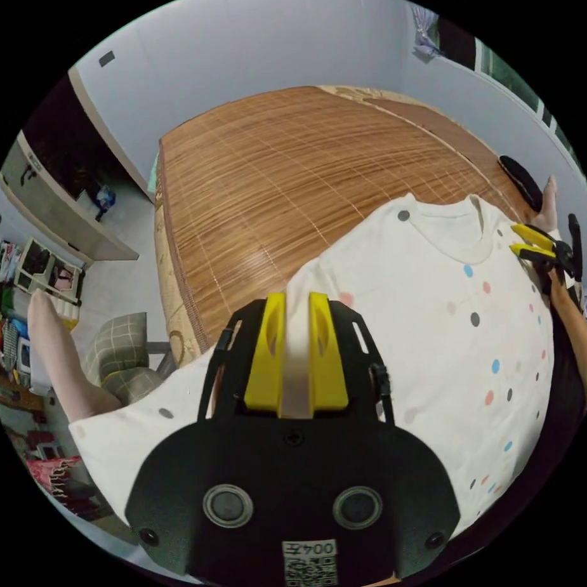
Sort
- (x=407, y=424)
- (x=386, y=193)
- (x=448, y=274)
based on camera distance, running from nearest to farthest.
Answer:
(x=407, y=424)
(x=448, y=274)
(x=386, y=193)

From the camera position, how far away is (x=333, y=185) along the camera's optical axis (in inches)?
10.85

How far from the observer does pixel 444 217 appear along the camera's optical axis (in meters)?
0.236

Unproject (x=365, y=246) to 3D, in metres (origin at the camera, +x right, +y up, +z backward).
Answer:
(0.095, 0.062, -0.219)

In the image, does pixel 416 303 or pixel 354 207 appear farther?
pixel 354 207

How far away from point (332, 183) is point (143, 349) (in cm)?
54.4

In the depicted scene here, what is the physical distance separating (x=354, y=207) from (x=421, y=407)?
292mm

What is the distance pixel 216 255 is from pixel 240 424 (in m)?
0.234

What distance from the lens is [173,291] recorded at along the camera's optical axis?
23.2 cm

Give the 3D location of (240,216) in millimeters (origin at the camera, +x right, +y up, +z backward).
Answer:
(-84, 121, -261)

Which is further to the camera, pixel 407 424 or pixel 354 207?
pixel 354 207

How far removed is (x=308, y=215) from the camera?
253 mm

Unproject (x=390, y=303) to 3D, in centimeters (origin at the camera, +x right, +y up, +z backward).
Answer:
(11.5, -1.1, -19.4)

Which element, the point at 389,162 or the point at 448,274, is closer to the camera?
the point at 448,274

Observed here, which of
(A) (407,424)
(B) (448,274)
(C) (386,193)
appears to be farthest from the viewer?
(C) (386,193)

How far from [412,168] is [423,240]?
228 mm

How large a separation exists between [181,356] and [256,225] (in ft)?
0.706

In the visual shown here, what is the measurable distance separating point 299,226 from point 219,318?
165 millimetres

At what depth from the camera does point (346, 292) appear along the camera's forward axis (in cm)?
20.1

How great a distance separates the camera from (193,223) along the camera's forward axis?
266 mm

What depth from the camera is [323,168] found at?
11.64 inches

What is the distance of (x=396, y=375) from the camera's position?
16.5cm

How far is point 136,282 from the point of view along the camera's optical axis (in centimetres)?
106.2
